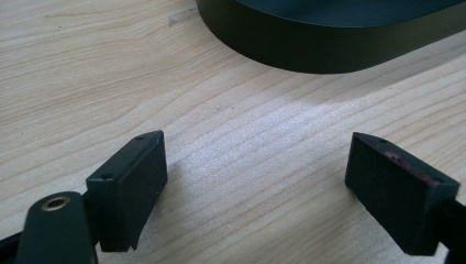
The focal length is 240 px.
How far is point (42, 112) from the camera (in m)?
0.12
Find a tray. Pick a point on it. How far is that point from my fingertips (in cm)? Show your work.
Where the fingertips would meet: at (253, 148), depth ≈ 11.4 cm
Tray: at (329, 50), depth ≈ 12.2 cm
Ahead = object depth - fingertip depth = 12.2 - 11.4 = 0.8 cm
Right of the fingertips ≈ 4.0 cm
Down from the fingertips ≈ -4.9 cm
Total distance = √(ahead² + right² + down²) = √(0.8² + 4.0² + (-4.9)²) = 6.4 cm
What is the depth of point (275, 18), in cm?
11.2
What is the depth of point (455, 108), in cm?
12.4
